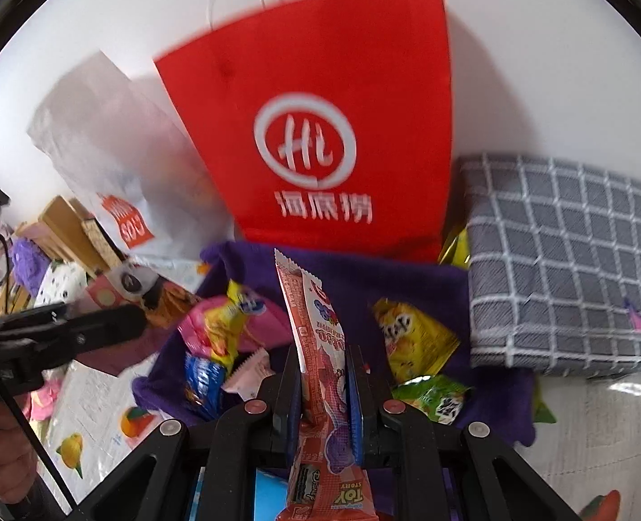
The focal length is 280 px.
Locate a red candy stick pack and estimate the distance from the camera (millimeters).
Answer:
(319, 382), 90 millimeters

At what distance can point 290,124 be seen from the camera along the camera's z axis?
0.628 ft

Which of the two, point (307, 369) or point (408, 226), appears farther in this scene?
point (408, 226)

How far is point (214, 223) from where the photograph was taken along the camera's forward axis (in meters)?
0.325

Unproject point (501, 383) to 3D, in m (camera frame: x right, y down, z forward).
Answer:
(0.143, 0.094, 0.169)

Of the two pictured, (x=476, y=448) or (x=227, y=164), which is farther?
(x=227, y=164)

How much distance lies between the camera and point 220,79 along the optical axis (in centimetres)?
17.0

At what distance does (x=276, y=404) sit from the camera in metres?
0.077

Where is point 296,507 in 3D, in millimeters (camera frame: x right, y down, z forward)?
(-9, 82, 65)

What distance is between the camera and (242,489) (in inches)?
1.72

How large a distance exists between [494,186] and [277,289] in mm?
261

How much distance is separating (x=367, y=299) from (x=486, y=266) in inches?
4.65

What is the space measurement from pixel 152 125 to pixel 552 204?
441 millimetres

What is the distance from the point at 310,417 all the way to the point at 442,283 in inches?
7.67

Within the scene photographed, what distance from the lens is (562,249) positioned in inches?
7.58

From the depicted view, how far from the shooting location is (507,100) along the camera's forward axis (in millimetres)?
201

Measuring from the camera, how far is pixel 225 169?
0.807 feet

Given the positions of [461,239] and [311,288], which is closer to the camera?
[311,288]
